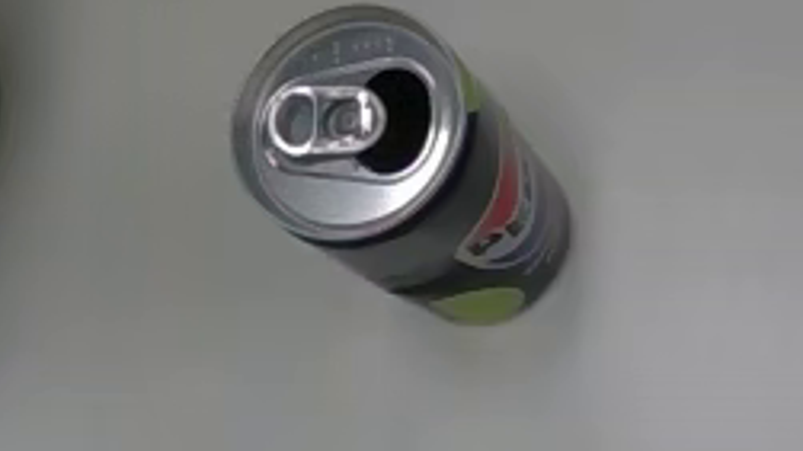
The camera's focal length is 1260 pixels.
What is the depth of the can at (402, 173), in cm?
26.8
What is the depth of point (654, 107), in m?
0.36
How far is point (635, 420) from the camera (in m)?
0.33
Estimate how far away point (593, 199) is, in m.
0.35
